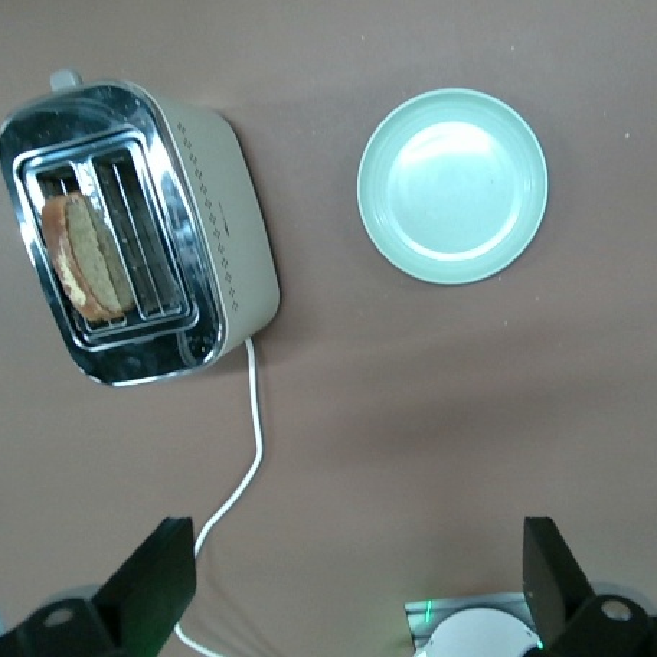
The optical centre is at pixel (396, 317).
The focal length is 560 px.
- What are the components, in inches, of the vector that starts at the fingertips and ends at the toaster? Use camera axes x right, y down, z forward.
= (-7.2, -7.2, 11.1)
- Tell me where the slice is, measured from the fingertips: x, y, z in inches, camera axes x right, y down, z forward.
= (-9.2, -4.0, 10.8)
